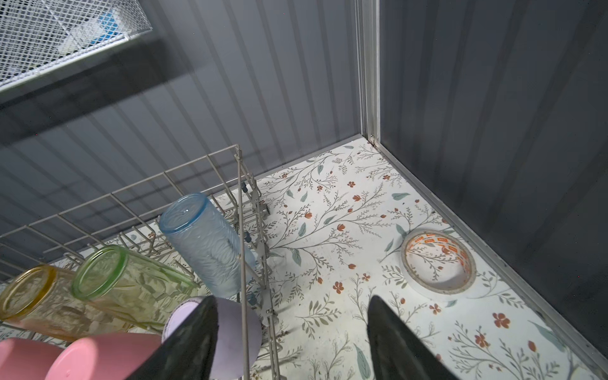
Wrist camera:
Prompt: Can you tell how far the spot at x=539, y=212 is from the camera?
[A] 47.0 centimeters
[B] 25.9 centimeters
[C] 154.5 centimeters
[D] 85.2 centimeters
Response: B

Prompt: Tell me the distance from the viewpoint to the spot at x=420, y=359.
[A] 2.9 centimeters
[B] 6.2 centimeters
Response: B

Prompt: Can you see whether the spot at x=107, y=254 or the spot at x=280, y=134 is farther from the camera?
[A] the spot at x=107, y=254
[B] the spot at x=280, y=134
Response: B

Prompt: Could you check which is nearer to the camera, the spot at x=226, y=311 or the spot at x=249, y=88?
[A] the spot at x=249, y=88
[B] the spot at x=226, y=311
Response: B

Prompt: Give me the range from the camera to the spot at x=209, y=147.
[A] 25.2 centimeters
[B] 53.8 centimeters
[C] 11.8 centimeters
[D] 5.5 centimeters
Response: B

